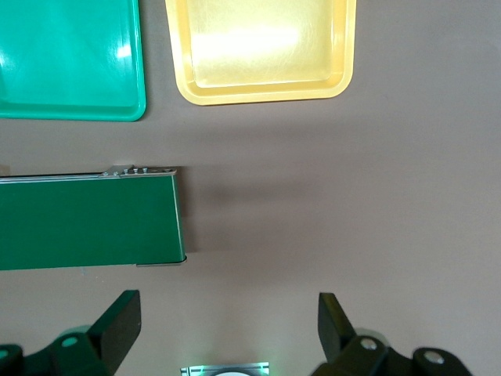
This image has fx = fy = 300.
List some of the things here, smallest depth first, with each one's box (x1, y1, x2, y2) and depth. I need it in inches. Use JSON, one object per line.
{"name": "green tray", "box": [0, 0, 146, 121], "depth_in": 18.0}
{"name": "yellow tray", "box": [166, 0, 356, 105], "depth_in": 18.1}

